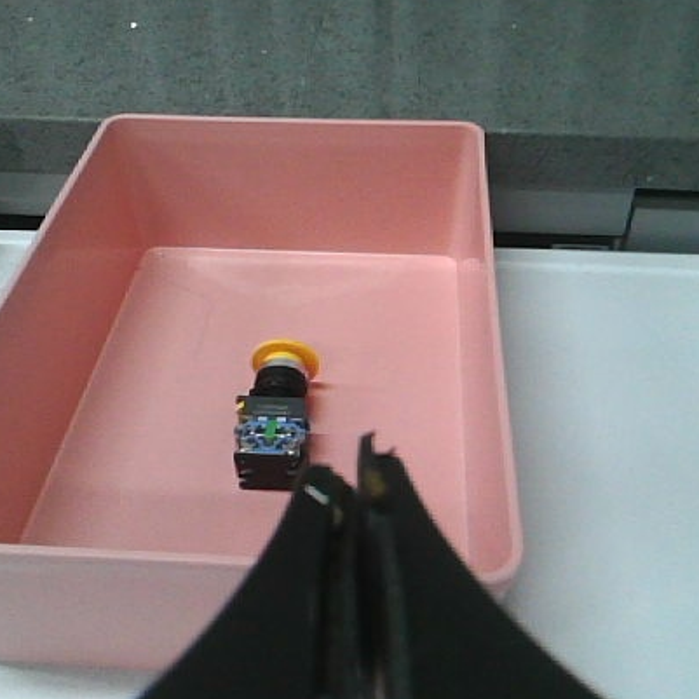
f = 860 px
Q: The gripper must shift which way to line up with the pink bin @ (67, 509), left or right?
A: left
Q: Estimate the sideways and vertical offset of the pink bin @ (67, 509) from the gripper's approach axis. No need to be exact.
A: left 6 inches; down 7 inches
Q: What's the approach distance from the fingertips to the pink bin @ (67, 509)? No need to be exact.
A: 11 inches
